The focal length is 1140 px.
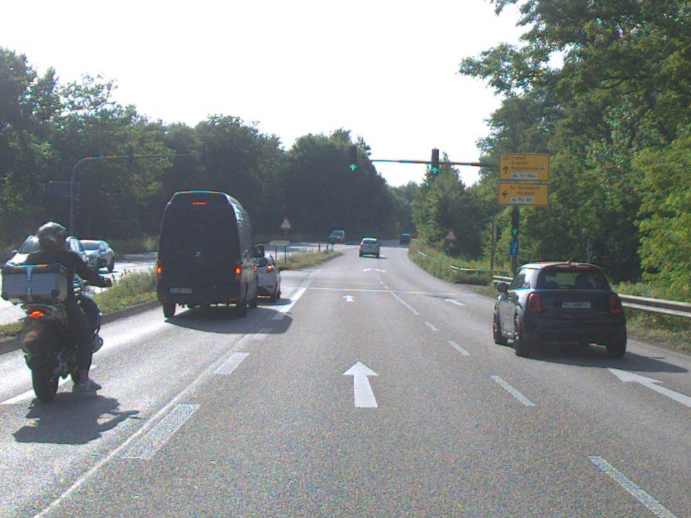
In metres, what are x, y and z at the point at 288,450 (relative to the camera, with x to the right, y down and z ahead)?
(-0.45, 1.46, 9.12)

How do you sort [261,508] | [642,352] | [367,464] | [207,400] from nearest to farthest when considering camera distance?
1. [261,508]
2. [367,464]
3. [207,400]
4. [642,352]

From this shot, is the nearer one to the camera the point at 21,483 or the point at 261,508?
the point at 261,508

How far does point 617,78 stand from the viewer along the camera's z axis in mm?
25827

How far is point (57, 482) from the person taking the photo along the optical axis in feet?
25.2

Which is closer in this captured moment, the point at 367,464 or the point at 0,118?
the point at 367,464

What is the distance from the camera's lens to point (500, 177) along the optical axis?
51.5 meters

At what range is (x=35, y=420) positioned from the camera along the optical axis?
1053cm

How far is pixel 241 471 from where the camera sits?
814 cm

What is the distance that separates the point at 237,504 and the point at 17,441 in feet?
10.1

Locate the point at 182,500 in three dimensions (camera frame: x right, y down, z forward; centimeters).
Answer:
(-102, 144, 720)

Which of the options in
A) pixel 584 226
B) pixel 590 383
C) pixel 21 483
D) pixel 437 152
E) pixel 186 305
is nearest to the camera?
pixel 21 483

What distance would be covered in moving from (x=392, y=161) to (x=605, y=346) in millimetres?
35363

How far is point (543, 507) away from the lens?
706 cm

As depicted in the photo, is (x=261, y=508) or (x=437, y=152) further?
(x=437, y=152)

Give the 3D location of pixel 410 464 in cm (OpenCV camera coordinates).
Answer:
(48, 146, 847)

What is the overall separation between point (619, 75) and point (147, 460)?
19.7m

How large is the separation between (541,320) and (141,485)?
10.2 meters

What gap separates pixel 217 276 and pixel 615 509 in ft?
64.0

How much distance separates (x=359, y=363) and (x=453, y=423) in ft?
18.8

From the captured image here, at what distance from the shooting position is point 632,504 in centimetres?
714

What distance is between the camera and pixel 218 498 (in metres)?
7.33

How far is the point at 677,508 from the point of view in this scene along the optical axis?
714cm
